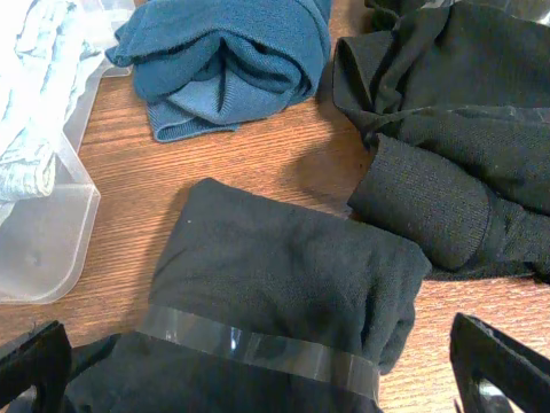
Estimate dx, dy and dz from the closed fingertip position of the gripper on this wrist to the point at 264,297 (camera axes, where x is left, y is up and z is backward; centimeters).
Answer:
(-0.3, -0.2, -5.5)

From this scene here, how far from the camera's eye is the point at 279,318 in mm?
145

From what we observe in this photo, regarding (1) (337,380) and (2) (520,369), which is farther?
(1) (337,380)

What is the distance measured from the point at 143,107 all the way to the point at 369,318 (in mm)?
199

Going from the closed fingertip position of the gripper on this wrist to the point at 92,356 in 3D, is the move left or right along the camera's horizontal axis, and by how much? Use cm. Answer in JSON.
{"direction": "left", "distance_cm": 7.6}

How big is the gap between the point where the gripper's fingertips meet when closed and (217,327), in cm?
5.0

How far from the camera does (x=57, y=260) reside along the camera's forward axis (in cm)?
19.6

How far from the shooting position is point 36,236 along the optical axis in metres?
0.201

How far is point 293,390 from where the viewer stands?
0.421 ft

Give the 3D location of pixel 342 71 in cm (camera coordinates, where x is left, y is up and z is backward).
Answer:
(-3.9, 8.0, -22.3)

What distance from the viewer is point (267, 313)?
14.6 cm

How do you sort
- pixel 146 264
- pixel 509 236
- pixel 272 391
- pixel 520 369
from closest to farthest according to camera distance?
pixel 520 369
pixel 272 391
pixel 509 236
pixel 146 264

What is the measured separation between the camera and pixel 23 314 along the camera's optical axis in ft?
0.601

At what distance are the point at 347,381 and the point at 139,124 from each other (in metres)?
0.199

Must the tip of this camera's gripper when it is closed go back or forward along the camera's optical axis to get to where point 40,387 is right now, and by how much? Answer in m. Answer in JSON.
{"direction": "back", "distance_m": 0.021}

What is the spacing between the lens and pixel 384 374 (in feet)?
0.517

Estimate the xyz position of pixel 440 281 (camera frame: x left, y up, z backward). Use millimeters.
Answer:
(-80, -36, -186)

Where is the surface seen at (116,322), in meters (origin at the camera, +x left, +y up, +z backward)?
(0.080, -0.058, -0.181)

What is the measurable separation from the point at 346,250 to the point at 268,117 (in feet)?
0.378

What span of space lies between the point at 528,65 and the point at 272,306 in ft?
0.591

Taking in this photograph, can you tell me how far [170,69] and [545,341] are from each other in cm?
22.5

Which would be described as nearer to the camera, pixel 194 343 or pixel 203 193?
pixel 194 343

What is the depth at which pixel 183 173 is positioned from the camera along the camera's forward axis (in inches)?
8.77

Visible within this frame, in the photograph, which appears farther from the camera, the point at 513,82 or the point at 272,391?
the point at 513,82

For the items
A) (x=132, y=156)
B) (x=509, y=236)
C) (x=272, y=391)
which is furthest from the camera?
(x=132, y=156)

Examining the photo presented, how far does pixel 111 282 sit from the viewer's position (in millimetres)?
191

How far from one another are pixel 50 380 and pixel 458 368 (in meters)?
0.091
